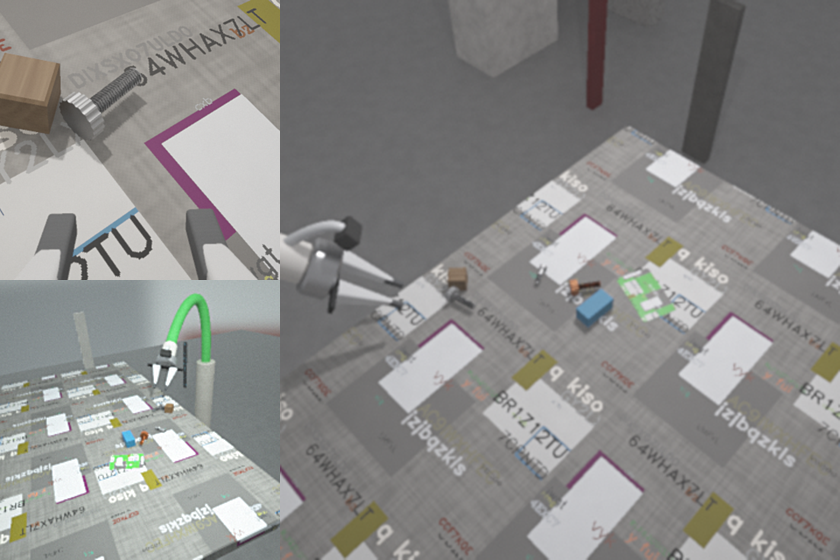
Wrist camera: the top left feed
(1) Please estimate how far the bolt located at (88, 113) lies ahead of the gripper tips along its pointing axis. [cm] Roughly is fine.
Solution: 6 centimetres more.
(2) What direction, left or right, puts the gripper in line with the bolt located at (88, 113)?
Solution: Left, judging by the image.
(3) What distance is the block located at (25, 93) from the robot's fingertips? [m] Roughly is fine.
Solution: approx 0.08 metres
